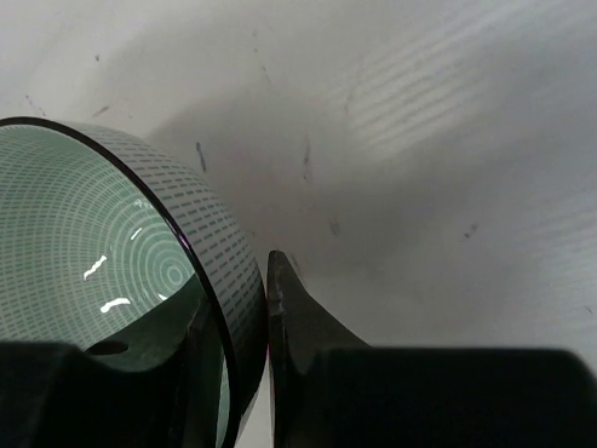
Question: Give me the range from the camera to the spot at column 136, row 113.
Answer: 19.4 centimetres

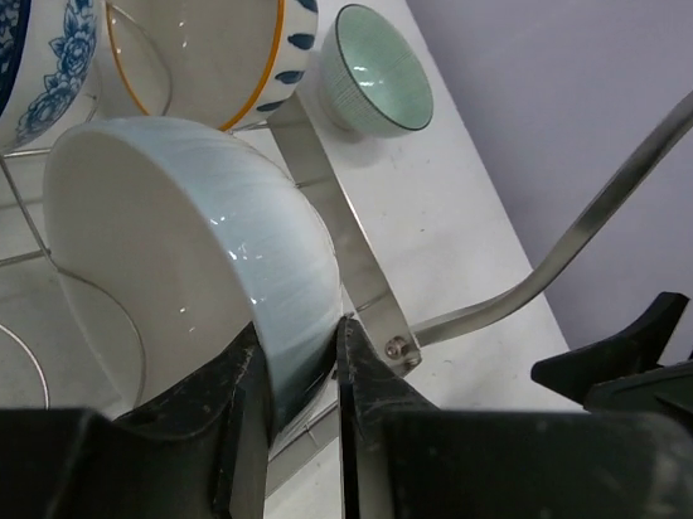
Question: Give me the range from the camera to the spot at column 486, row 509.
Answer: 3.0 centimetres

